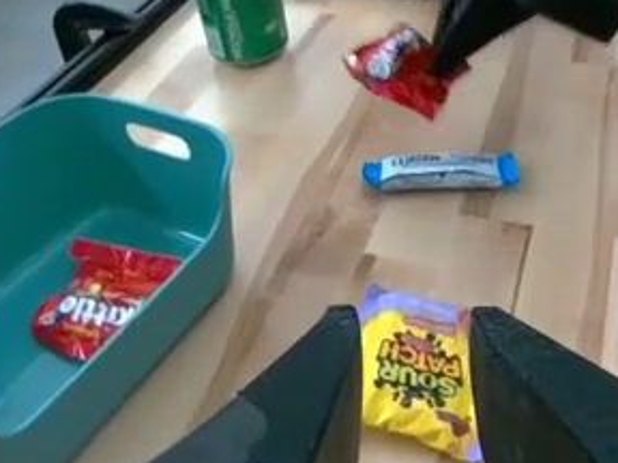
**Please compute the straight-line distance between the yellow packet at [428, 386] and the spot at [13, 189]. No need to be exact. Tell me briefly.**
roughly 0.26 metres

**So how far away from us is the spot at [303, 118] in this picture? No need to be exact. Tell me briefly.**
Somewhere near 0.50 metres.

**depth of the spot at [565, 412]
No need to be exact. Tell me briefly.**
Roughly 0.07 metres.

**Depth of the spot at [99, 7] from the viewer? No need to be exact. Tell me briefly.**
Somewhere near 0.61 metres.

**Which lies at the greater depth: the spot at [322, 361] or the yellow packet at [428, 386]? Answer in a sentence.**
The yellow packet at [428, 386] is more distant.

